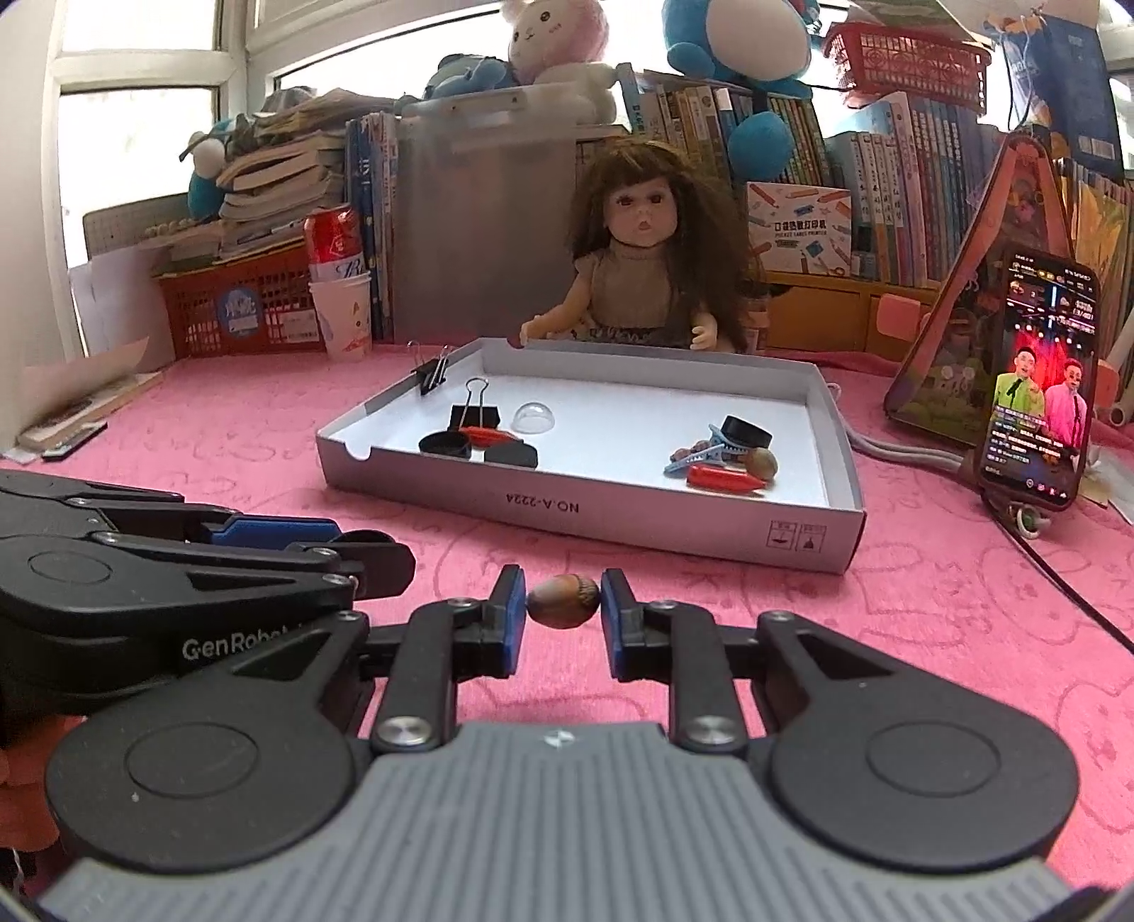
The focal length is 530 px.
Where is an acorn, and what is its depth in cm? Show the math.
Location: (560, 603)
Edge pixels: (563, 575), (563, 629)
Apparent span = 629 - 575 = 54 px
Real span ~ 1.5 cm
Distance from the camera = focal length * real span / apparent span = 530 * 1.5 / 54 = 14.7 cm
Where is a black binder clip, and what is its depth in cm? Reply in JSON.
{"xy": [431, 372], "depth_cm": 40.6}
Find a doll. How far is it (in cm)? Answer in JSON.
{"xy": [659, 241], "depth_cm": 45.4}
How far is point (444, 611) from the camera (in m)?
0.095
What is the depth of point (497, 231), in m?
0.573
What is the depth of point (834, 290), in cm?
49.3
